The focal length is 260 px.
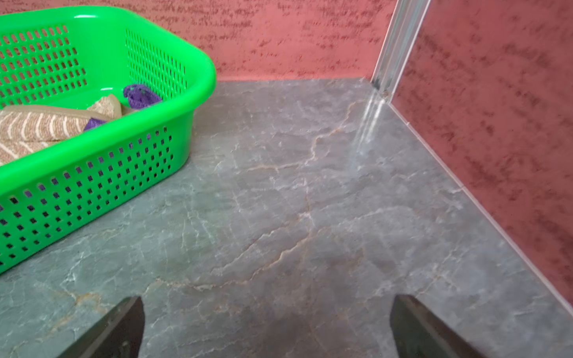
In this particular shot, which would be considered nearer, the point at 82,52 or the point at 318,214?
the point at 318,214

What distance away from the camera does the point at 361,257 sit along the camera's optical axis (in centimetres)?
23.3

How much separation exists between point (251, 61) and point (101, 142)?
0.320 metres

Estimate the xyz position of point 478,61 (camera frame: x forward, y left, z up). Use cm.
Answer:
(34.0, -23.3, 13.5)

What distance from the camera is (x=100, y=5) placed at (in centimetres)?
29.8

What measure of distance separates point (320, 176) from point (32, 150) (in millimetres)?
288

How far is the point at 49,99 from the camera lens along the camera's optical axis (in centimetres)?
30.4

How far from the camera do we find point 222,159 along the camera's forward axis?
11.44 inches

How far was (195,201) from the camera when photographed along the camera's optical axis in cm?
24.9

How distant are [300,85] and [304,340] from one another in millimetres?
338

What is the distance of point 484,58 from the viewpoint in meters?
0.334

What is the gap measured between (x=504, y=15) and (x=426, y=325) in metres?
0.365

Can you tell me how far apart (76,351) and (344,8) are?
0.469 m

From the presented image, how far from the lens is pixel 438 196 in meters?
0.290

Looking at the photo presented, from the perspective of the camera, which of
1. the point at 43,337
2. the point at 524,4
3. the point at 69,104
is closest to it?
the point at 43,337

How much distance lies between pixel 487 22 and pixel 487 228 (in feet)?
0.745

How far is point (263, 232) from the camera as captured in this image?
0.778ft

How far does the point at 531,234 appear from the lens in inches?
12.15

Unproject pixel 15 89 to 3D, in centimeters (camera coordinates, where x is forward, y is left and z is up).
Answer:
(27.9, 32.2, 9.8)

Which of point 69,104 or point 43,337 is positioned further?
point 69,104

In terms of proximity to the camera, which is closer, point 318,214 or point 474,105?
point 318,214

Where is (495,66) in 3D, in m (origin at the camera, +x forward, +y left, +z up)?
(0.323, -0.240, 0.123)

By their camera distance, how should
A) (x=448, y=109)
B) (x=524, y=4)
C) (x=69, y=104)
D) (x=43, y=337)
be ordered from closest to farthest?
(x=43, y=337) → (x=524, y=4) → (x=69, y=104) → (x=448, y=109)
